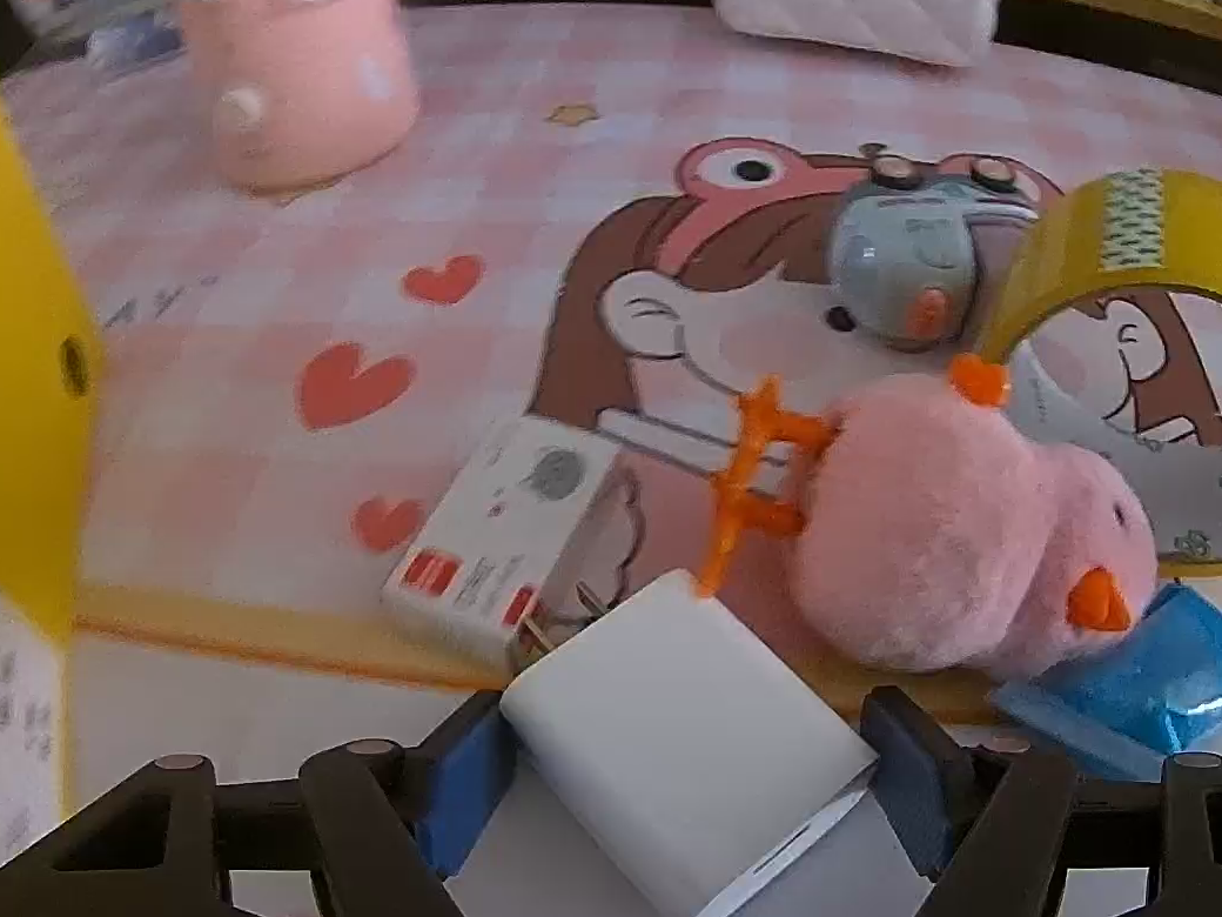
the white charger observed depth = 5 in.
